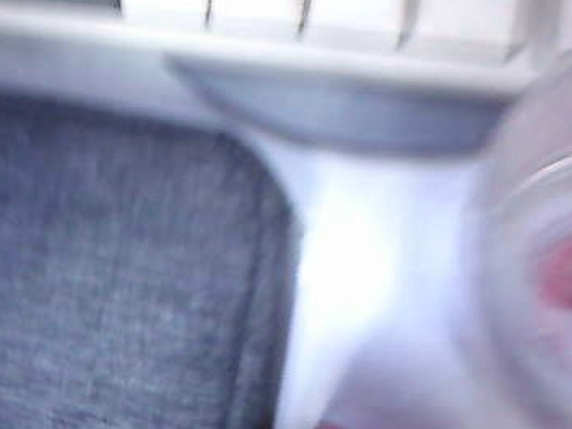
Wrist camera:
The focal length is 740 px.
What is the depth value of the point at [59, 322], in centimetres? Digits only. 18.0
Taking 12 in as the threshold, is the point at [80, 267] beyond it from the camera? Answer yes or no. No
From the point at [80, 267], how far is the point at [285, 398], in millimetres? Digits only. 62
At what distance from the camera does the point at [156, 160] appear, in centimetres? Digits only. 18.3
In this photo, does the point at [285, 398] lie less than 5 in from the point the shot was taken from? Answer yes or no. No
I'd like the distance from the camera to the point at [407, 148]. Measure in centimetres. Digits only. 18.9
